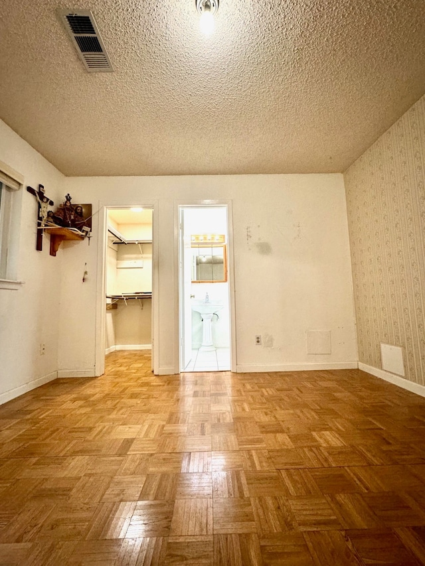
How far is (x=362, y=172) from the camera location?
286cm

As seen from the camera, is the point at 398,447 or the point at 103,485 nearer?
the point at 103,485

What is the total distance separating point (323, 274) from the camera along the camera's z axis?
316cm

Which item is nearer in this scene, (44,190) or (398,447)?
(398,447)

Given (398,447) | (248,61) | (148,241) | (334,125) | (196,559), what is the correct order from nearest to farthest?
(196,559) < (398,447) < (248,61) < (334,125) < (148,241)

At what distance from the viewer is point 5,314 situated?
2.21 m

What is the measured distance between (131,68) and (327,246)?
8.77 feet

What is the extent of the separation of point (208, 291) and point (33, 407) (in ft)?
10.8

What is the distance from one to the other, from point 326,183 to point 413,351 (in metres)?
2.17

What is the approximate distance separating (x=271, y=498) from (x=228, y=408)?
94 cm

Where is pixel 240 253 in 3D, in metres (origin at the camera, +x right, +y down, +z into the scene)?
(0.34, -0.36, 3.16)

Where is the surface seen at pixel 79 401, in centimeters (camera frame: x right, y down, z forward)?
(-113, 101, 214)

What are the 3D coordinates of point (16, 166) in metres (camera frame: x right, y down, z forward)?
(-1.83, -1.08, 2.36)

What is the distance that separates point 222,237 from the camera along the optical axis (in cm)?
499

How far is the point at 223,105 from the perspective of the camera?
82.3 inches

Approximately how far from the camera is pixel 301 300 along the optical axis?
3.13m

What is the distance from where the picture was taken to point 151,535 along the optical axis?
840 mm

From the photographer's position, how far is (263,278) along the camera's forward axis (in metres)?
3.14

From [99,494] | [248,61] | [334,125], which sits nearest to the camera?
[99,494]

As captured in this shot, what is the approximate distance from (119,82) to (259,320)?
2.61 meters

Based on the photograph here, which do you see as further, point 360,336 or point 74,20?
point 360,336

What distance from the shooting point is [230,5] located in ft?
4.48

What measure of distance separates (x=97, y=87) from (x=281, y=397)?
2.84 m
